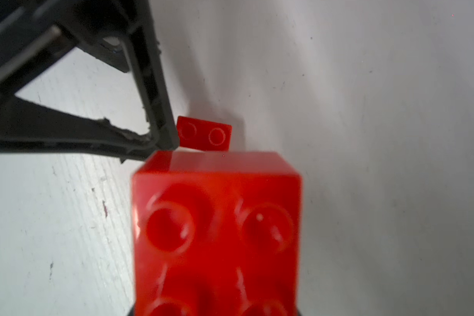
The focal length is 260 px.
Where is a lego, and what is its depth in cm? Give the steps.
Location: (215, 250)
Endpoints: (133, 250), (299, 250)
Size in pixels = 299 - 133 = 166 px
True size ≈ 3.7 cm
Depth = focal length * true size / size in pixels = 260 * 3.7 / 166 = 5.8 cm
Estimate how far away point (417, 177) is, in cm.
16.2
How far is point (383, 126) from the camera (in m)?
0.16
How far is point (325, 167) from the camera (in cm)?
16.2
